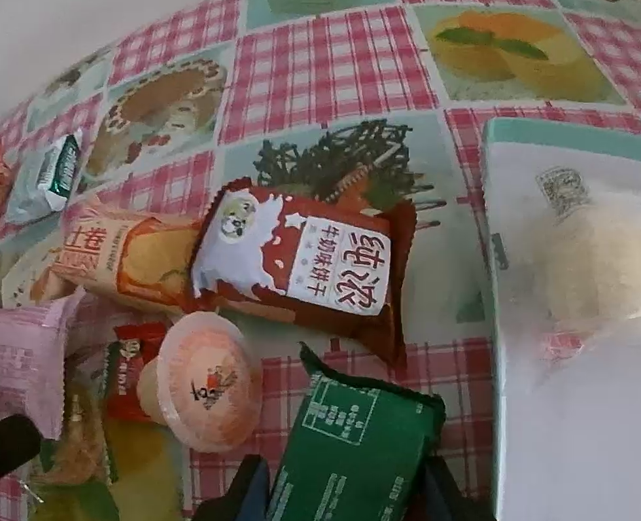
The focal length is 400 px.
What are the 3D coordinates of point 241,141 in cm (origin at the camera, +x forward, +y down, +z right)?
(21.3, -6.7, -4.3)

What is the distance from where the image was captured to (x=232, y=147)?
0.699ft

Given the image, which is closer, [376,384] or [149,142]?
[376,384]

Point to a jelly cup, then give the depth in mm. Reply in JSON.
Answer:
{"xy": [205, 385], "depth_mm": 122}

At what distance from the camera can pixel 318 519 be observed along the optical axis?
0.301 feet

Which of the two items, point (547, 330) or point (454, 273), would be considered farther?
point (454, 273)

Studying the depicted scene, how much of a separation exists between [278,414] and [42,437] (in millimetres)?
101

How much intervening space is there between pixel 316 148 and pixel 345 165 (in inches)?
0.79

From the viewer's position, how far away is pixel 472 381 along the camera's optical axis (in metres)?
0.128

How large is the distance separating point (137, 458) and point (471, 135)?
21.1 cm

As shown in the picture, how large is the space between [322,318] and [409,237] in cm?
4.0

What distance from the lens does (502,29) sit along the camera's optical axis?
8.74 inches

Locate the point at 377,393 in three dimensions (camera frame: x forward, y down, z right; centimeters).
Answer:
(10.7, 3.7, 1.6)

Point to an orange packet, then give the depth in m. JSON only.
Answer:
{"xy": [117, 258], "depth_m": 0.149}

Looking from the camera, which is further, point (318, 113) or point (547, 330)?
point (318, 113)

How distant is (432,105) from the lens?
0.644 ft

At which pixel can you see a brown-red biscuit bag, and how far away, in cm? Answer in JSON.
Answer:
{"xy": [313, 264], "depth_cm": 13.1}

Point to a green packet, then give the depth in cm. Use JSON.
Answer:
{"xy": [356, 487], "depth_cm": 9.5}

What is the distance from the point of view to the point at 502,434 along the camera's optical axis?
91mm

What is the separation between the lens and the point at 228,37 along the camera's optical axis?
0.897 ft

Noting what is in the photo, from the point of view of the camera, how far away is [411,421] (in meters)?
0.102
